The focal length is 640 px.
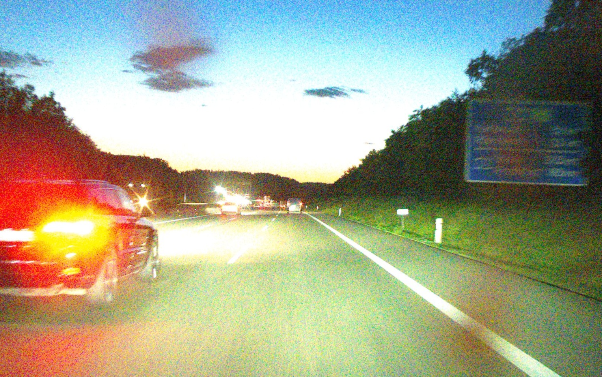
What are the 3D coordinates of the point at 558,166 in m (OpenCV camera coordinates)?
(9.81, -0.78, 24.10)

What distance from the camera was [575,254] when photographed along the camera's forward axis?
724 inches

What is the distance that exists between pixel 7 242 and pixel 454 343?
4.74 metres

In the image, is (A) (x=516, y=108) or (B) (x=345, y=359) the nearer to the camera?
(B) (x=345, y=359)

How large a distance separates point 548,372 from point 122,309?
18.6ft

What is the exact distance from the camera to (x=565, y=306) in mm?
9942

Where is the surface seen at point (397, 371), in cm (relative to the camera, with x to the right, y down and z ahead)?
(88, 159, 578)

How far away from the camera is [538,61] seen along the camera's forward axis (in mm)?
28734

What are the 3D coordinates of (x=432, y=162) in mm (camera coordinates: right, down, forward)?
(9442, -1763, 45643)

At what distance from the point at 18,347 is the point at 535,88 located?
2556cm

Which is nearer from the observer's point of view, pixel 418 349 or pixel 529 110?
pixel 418 349

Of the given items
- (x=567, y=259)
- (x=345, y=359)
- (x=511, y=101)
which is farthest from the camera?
(x=511, y=101)

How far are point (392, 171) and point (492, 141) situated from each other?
4978 centimetres

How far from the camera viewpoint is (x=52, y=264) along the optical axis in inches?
270

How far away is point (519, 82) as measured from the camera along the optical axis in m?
29.2

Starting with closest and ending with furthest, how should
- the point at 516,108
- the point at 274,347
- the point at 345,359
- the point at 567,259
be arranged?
1. the point at 345,359
2. the point at 274,347
3. the point at 567,259
4. the point at 516,108

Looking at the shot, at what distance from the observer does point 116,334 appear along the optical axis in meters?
7.24

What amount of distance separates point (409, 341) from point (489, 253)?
14312mm

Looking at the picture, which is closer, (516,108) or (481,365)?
(481,365)

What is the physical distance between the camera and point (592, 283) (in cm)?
1309

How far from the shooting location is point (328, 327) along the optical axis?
7852 millimetres

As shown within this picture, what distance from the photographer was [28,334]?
6.08 metres

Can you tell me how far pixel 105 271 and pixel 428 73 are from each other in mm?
18446
